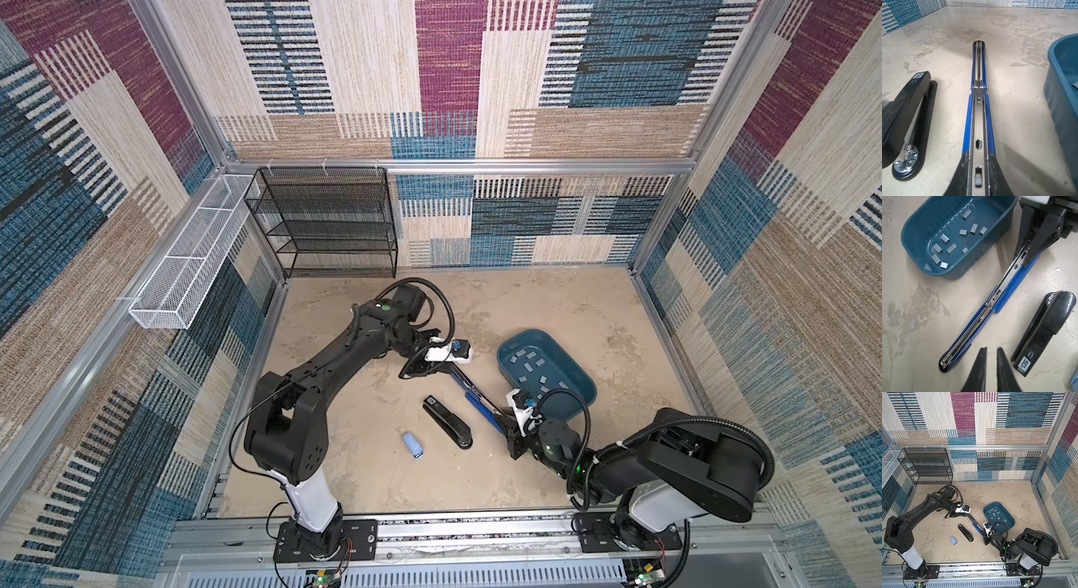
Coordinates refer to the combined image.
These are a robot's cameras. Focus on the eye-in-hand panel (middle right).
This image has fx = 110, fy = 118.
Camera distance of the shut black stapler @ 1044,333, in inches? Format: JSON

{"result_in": 6.4}

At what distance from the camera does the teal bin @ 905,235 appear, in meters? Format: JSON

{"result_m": 0.250}

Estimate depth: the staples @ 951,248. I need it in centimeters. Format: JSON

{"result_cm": 28.2}

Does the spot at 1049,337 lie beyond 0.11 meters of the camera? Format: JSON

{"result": true}

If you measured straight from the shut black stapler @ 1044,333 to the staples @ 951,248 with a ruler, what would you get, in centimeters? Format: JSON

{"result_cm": 26.4}

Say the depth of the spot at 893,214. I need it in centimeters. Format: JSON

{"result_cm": 37.5}

